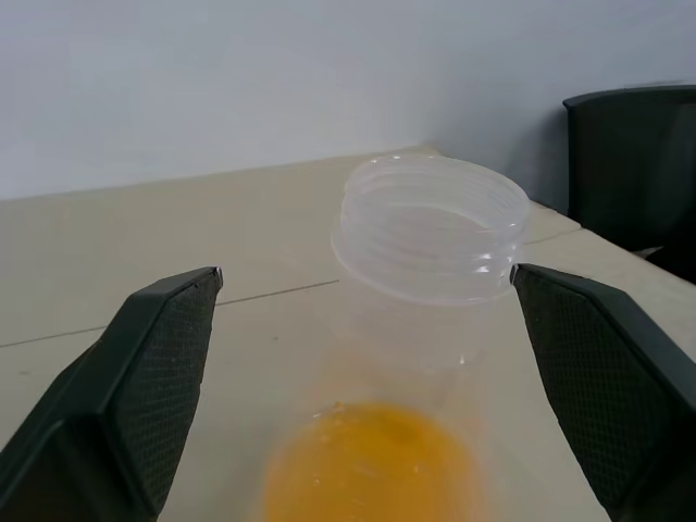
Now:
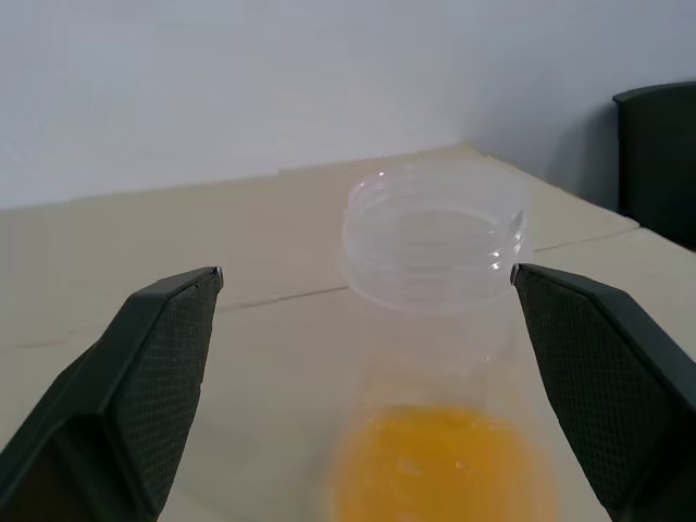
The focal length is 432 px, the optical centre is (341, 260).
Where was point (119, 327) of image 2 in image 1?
on the gripper
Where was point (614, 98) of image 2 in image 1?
[565, 103]
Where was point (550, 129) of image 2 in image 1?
[505, 133]
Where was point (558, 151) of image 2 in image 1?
[513, 154]
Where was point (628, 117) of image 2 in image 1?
[577, 122]
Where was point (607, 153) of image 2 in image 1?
[559, 157]
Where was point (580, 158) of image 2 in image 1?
[533, 161]
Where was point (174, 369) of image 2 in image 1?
on the gripper
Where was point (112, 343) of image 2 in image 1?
on the gripper
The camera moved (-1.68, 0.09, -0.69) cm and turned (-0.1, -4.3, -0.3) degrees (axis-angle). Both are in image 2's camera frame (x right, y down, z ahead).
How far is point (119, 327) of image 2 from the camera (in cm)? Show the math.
Match in image 1: it moves with the camera, so can't triangulate
Estimated depth ≈ 6.7 cm
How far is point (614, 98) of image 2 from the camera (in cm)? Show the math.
Match in image 1: (565, 103)
Lens distortion: small
Corrected for the turn = (565, 103) rotated by (0.1, 4.3, 0.3) degrees = (609, 97)
Disparity in x = 609 - 614 = -5 px, too small to triangulate
Estimated depth ≈ 79.5 cm
